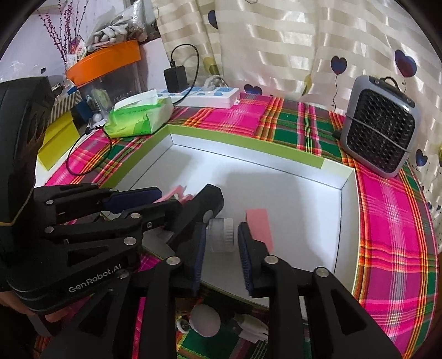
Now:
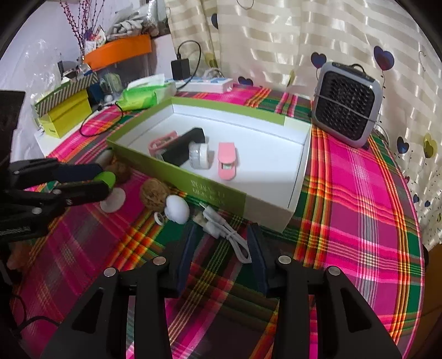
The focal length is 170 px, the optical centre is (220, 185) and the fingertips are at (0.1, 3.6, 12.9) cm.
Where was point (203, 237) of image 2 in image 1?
[239, 341]
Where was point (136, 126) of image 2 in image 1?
[131, 170]
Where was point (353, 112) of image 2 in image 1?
[390, 141]
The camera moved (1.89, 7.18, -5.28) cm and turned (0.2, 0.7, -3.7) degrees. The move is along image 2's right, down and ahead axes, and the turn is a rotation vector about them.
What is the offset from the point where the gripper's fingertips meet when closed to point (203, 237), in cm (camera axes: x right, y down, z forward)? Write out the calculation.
In image 1: (239, 341)
Lens distortion: too large to triangulate
Estimated depth: about 13.7 cm
Right of the camera: about -1.4 cm
Down from the camera: about 4.4 cm
Offset = (right, down, depth) - fingertips = (-1.4, 4.4, 13.7) - (0.1, 3.6, 12.9) = (-1.5, 0.8, 0.8) cm
If I closed now, would that point be between the fingertips? maybe
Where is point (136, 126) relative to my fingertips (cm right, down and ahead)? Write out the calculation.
In image 1: (131, 170)
Lens distortion: too large to triangulate
Estimated depth: about 23.2 cm
Right of the camera: about -13.0 cm
Down from the camera: about -9.2 cm
Offset = (right, down, depth) - fingertips = (-13.0, -9.2, 23.2) - (0.1, 3.6, 12.9) = (-13.1, -12.8, 10.3) cm
If I closed now, would that point be between the fingertips? no
